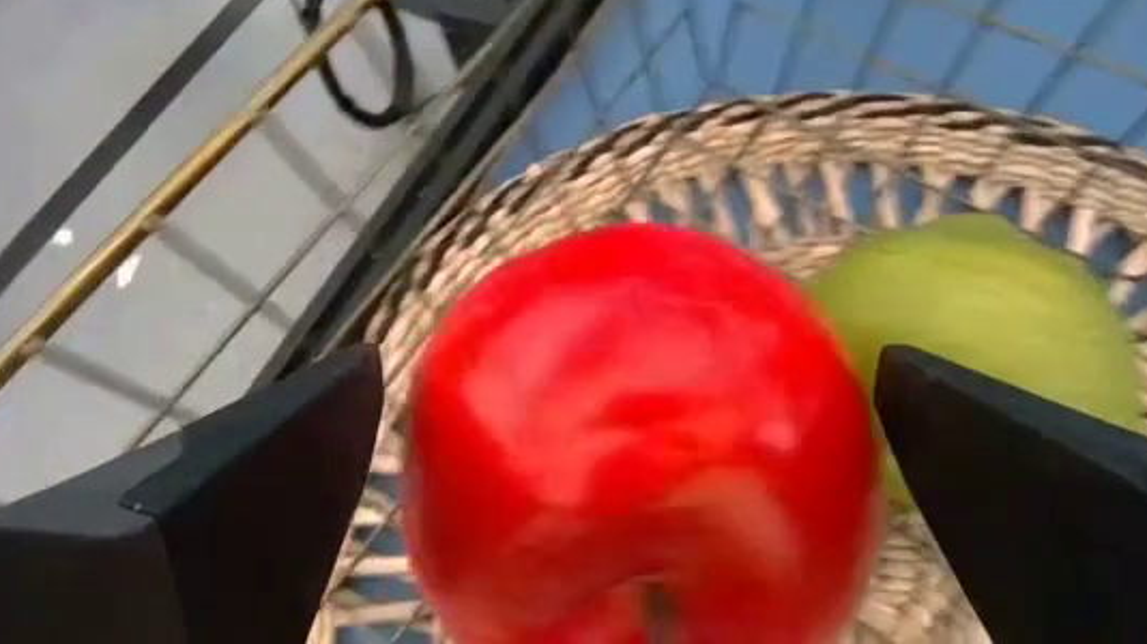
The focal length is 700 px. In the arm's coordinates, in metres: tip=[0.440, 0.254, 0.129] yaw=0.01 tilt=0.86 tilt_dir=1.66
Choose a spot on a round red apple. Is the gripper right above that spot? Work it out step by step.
Round red apple: pixel (641, 434)
Spot straight below the gripper: (630, 386)
Error right in the picture ≈ 0.001 m
Error up in the picture ≈ -0.013 m
Picture right, in the arm's axes = (cos(yaw), sin(yaw)) = (cos(0.01), sin(0.01)) = (1.000, 0.010)
Picture up, in the arm's axes = (-sin(yaw), cos(yaw)) = (-0.010, 1.000)
Move = error right * picture right + error up * picture up = 0.001 * (1.000, 0.010) + (-0.013) * (-0.010, 1.000) = (0.001, -0.013) m
New position = tip + move = (0.440, 0.254) + (0.001, -0.013) = (0.441, 0.241) m
Length of the move = sqrt(0.001^2 + (-0.013)^2) = 0.013 m
Lined up (within 0.02 m)? 0.013 < 0.02, so yes
